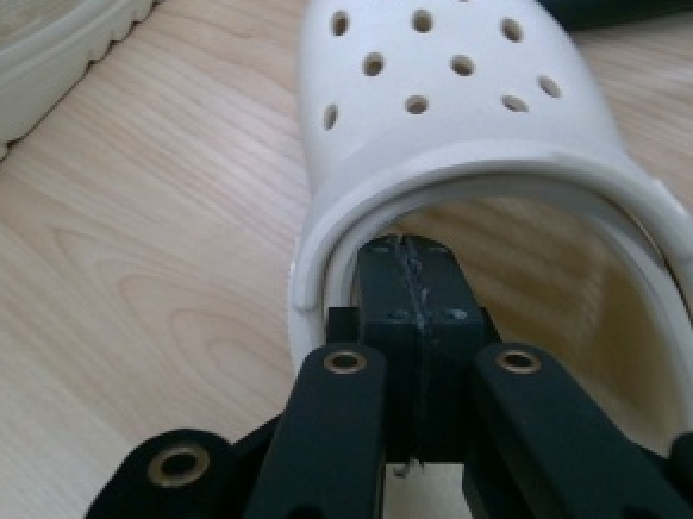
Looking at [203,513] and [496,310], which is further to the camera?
[496,310]

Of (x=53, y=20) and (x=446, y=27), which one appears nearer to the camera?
(x=446, y=27)

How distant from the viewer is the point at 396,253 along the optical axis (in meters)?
0.103

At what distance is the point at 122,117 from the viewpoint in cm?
25.3

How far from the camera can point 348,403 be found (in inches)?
2.52

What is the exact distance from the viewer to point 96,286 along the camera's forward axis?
0.222 meters

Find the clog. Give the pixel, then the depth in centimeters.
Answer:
(439, 84), 11.8 centimeters

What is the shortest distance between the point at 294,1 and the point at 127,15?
8.7 cm

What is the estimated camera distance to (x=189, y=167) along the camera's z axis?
234 millimetres

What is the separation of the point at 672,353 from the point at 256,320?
14.3cm

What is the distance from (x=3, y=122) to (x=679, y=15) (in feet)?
1.009

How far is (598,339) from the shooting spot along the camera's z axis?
6.80 inches

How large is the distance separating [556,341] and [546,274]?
24 mm

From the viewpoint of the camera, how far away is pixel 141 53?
266 millimetres

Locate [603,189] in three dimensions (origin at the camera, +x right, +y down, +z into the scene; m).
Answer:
(0.044, -0.012, 0.086)

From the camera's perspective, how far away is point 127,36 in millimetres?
273

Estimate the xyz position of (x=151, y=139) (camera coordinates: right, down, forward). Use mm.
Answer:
(-92, -57, 245)

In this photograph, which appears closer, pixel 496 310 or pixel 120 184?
pixel 496 310
